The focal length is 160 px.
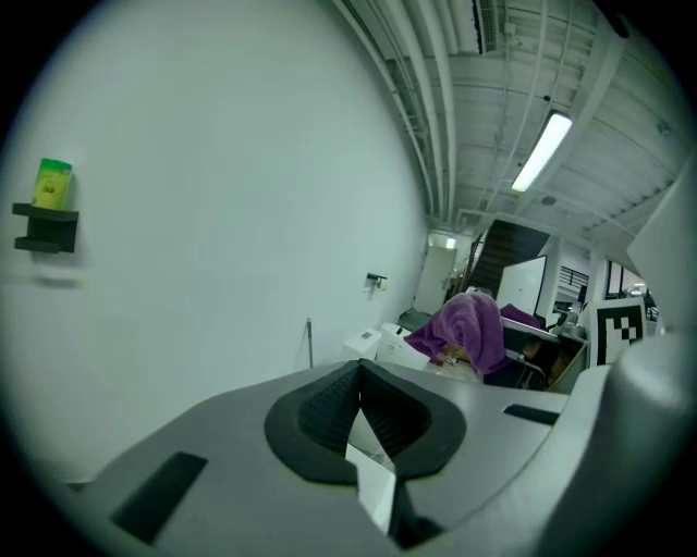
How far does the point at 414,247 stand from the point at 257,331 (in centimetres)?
272.0

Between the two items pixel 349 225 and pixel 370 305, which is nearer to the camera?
pixel 349 225

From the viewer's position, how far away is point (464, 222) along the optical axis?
3.154 meters

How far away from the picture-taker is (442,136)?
1319 millimetres

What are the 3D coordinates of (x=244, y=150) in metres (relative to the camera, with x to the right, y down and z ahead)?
(-0.351, -0.410, 0.397)

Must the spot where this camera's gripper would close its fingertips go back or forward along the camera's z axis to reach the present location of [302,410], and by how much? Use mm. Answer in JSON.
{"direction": "back", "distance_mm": 57}

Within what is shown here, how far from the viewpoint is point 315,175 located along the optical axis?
0.688m

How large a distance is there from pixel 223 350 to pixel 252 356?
15.7 centimetres

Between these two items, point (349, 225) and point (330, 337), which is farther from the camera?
point (330, 337)

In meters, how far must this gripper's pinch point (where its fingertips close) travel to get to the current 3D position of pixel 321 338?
1.112

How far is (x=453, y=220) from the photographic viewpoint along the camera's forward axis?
3.338m

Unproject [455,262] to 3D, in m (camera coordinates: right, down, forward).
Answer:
(2.711, -0.370, 3.915)

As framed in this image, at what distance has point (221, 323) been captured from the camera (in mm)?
512

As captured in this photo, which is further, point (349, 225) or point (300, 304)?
point (349, 225)

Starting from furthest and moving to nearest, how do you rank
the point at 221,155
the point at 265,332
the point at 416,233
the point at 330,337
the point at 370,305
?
the point at 416,233 → the point at 370,305 → the point at 330,337 → the point at 265,332 → the point at 221,155

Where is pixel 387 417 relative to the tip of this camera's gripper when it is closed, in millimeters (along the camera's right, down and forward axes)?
(11, 23, -38)

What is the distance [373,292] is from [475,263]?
332.7 centimetres

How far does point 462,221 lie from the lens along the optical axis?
123.33 inches

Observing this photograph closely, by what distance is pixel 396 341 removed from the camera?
1.743 m

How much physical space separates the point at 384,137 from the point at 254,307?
1.496 metres

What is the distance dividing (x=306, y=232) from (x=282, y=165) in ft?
1.030

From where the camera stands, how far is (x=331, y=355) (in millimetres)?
1308

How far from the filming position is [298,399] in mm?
59

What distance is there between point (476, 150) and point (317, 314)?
2677 millimetres

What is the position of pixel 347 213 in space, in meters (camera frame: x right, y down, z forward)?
(-0.030, -0.395, 0.990)

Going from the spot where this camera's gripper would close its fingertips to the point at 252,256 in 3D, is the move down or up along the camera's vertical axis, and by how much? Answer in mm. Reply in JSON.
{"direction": "up", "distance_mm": 131}

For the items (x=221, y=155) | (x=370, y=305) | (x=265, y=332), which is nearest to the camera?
(x=221, y=155)
